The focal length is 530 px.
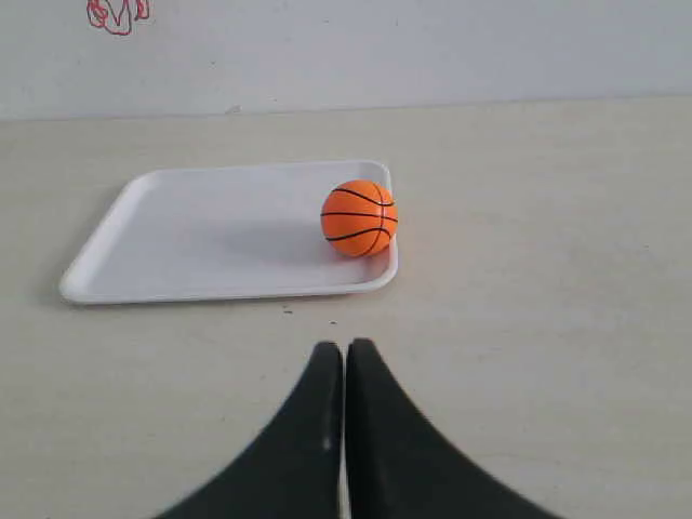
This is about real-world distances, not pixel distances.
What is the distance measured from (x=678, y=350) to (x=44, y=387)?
1.299 ft

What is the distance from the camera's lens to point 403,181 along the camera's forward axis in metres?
0.518

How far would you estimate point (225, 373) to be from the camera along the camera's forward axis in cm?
34.1

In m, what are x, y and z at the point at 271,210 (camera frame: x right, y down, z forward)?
(-0.067, -0.024, 0.493)

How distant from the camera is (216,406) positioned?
321 millimetres

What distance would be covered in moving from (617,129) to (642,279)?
0.821 feet

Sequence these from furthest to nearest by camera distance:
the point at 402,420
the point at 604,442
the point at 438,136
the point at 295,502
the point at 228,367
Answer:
the point at 438,136, the point at 228,367, the point at 604,442, the point at 402,420, the point at 295,502

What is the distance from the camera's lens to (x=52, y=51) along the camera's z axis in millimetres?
661

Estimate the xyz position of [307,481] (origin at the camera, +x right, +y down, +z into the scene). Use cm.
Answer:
(-0.5, 3.1, 6.7)

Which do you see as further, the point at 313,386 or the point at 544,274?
the point at 544,274

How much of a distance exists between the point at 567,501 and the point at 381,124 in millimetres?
453

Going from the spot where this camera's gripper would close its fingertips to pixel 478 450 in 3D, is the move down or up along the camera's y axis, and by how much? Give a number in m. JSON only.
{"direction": "down", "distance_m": 0.082}

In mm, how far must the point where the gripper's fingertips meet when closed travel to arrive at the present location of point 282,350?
240

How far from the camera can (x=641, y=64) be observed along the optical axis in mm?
606

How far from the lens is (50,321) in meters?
0.395

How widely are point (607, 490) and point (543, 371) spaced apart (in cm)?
7.4

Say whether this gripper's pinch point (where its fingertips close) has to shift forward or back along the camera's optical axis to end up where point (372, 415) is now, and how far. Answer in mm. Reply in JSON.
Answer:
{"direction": "back", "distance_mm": 35}

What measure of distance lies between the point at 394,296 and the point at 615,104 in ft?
1.353

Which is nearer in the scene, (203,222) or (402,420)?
(402,420)

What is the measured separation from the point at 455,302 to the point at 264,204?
0.696ft

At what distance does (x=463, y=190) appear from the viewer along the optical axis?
496 mm

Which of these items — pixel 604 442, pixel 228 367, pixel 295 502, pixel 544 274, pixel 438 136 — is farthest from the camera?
pixel 438 136

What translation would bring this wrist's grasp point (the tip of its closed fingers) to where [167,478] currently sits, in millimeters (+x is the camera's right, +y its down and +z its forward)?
(-94, 97, 166)

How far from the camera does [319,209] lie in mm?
489

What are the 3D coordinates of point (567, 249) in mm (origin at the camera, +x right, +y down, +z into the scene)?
(172, 10, 415)

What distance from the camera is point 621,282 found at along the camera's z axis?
0.380 metres
